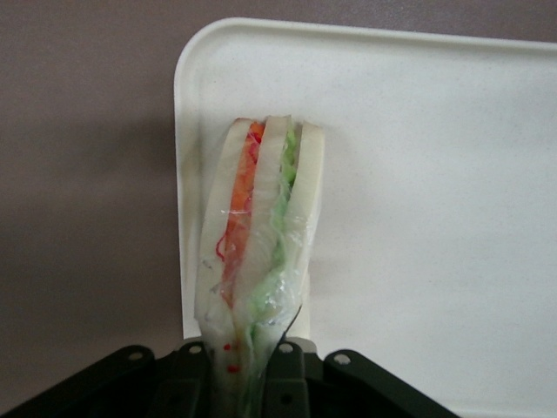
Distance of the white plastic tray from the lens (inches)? 8.5 inches.
